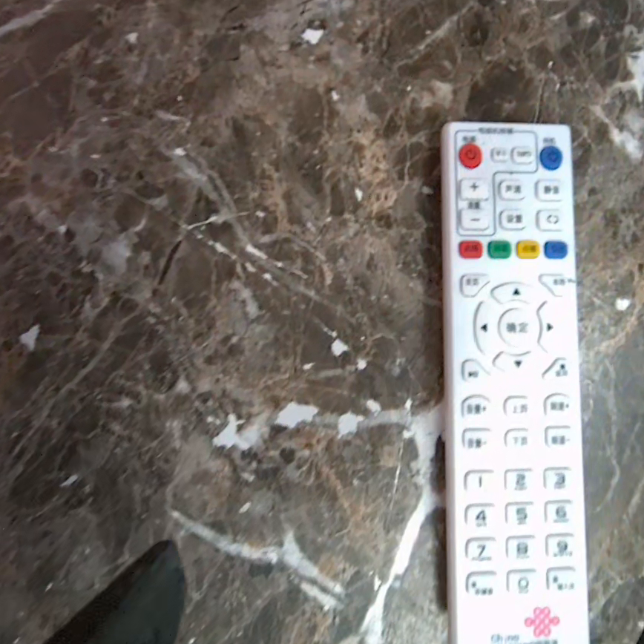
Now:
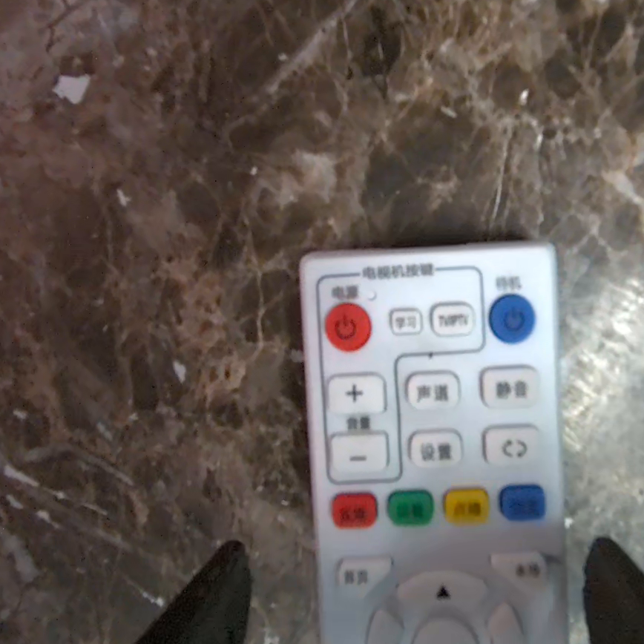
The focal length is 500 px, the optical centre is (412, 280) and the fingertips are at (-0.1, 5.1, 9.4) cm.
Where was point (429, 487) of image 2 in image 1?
[509, 239]
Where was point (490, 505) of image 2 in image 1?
[540, 249]
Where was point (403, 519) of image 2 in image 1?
[495, 254]
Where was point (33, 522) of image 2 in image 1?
[260, 280]
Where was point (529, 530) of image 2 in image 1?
[559, 263]
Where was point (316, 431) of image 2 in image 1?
[451, 209]
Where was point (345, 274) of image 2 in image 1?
[469, 130]
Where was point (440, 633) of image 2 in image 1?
[515, 314]
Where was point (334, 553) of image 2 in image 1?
[460, 271]
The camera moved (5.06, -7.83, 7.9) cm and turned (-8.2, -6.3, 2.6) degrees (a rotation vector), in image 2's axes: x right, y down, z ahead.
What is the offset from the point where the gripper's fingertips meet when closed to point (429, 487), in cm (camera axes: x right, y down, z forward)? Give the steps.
Match in image 1: (509, 239)
Lens distortion: small
With the camera's turn undone = (509, 239) rotated by (8.2, 6.3, -2.6) degrees = (567, 157)
Disparity in y = 157 - 487 = -330 px
Pixels from centre = 157 - 280 = -123 px
Depth = (focal length · move down - pixels from centre · move ahead) / disparity = (500 · (-7.83) - (-123) · 7.9) / (-330) = (-3915 - (-971.7)) / (-330) = -2943.3 / (-330) = 8.9 cm
Right of the camera ≈ 0.3 cm
Down from the camera ≈ 3.5 cm
Offset = (right, down, depth) - fingertips = (0.3, 3.5, 8.9) - (-0.1, 5.1, 9.4) = (0.4, -1.6, -0.5) cm
If I closed now, would that point be between the fingertips? maybe
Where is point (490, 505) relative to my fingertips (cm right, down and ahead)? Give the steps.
Match in image 1: (540, 249)
Lens distortion: small
With the camera's turn undone = (540, 249) rotated by (8.2, 6.3, -2.6) degrees = (601, 166)
Disparity in y = 166 - 505 = -339 px
Pixels from centre = 166 - 280 = -114 px
Depth = (focal length · move down - pixels from centre · move ahead) / disparity = (500 · (-7.83) - (-114) · 7.9) / (-339) = (-3915 - (-900.6)) / (-339) = -3014.4 / (-339) = 8.9 cm
Right of the camera ≈ 1.4 cm
Down from the camera ≈ 3.8 cm
Offset = (right, down, depth) - fingertips = (1.4, 3.8, 8.9) - (-0.1, 5.1, 9.4) = (1.5, -1.3, -0.5) cm
If I closed now, would that point be between the fingertips? maybe
